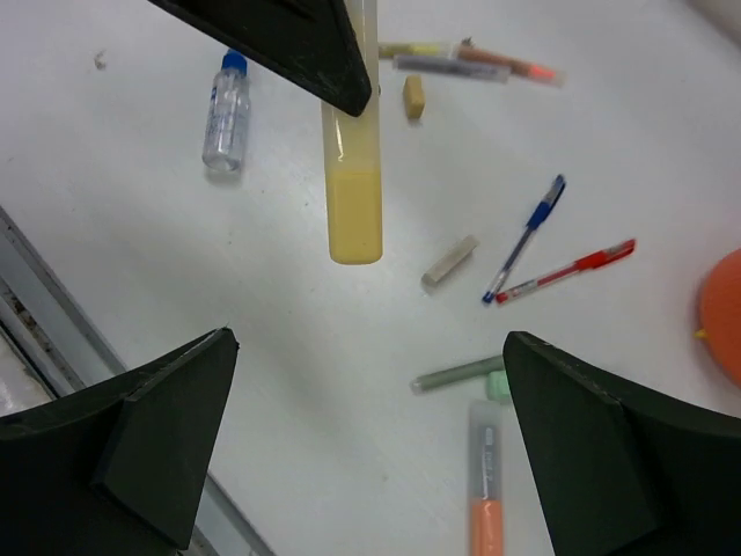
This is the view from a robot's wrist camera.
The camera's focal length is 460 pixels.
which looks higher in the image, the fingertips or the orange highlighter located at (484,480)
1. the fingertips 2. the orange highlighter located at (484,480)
1.
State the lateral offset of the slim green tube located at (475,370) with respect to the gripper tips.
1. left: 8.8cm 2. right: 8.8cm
2.
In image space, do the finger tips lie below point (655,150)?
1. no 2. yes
2.
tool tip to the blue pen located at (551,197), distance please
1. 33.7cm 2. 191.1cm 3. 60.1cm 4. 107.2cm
1.
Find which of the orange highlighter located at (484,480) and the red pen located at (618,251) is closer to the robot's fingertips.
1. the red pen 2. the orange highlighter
2.
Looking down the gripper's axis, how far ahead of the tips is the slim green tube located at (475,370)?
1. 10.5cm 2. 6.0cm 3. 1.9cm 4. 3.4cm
1.
